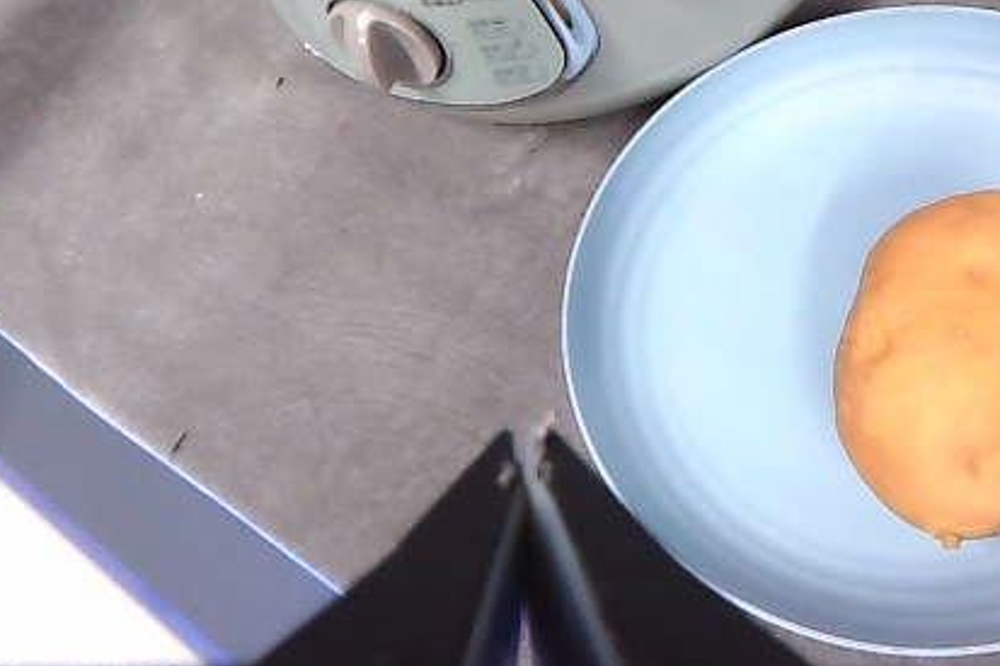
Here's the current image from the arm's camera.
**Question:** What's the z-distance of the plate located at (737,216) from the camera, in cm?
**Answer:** The distance from the camera to the plate located at (737,216) is 37.0 centimetres.

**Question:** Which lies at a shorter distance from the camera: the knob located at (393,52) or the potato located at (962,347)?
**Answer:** Comparing the knob located at (393,52) with the potato located at (962,347), the nearer to the camera is the potato.

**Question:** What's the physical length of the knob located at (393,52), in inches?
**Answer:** The length of the knob located at (393,52) is about 1.6 inches.

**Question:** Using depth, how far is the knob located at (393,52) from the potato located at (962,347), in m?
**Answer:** The estimated distance from the potato located at (962,347) to the knob located at (393,52) is 0.187 metres.

